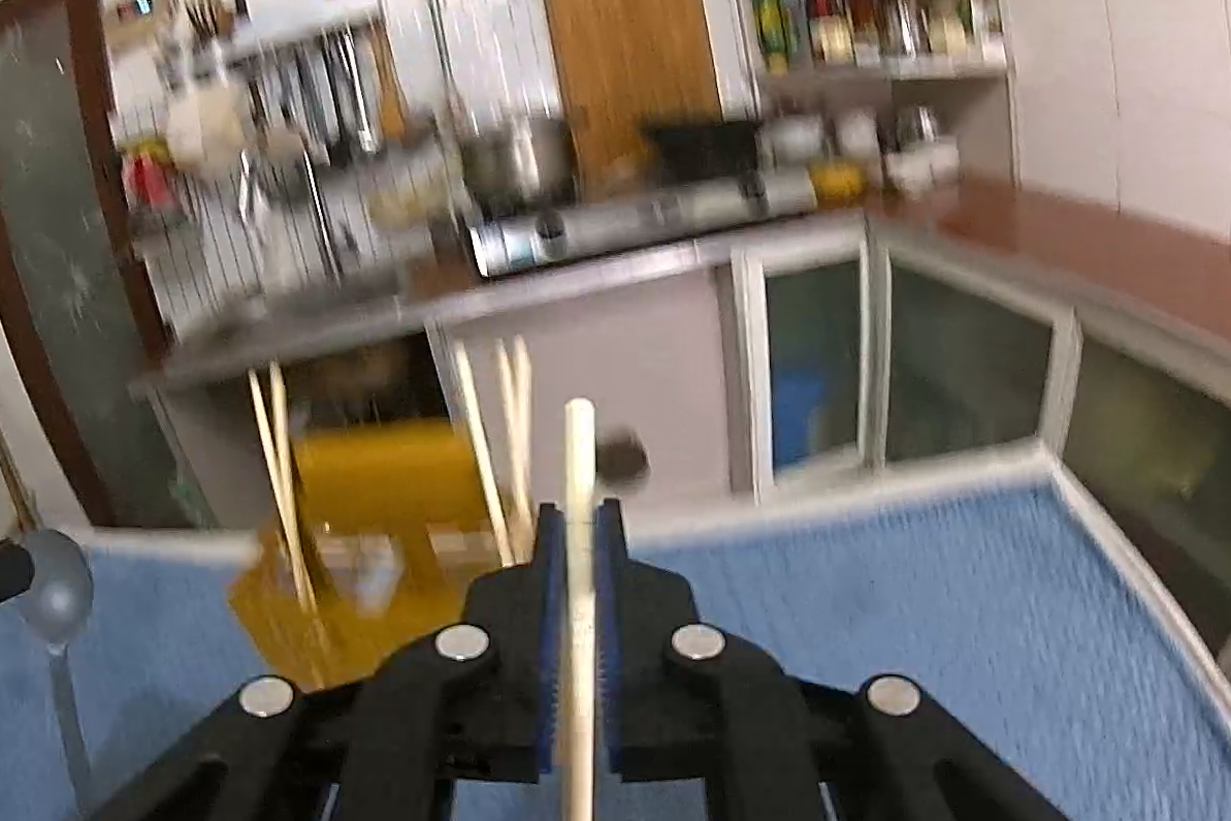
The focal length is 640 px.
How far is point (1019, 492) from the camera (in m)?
0.394
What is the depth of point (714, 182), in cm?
122.1
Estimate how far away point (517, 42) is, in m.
1.482
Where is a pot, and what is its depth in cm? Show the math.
Location: (518, 161)
Edge pixels: (462, 175), (574, 152)
Size in the image = √((574 − 462)² + (175 − 152)²) = 114 px
True size ≈ 23.3 cm
Distance from the camera = focal length × true size ÷ size in the image = 640 × 23.3 ÷ 114 = 130.8 cm
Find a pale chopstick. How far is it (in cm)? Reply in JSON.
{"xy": [500, 534], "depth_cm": 29.7}
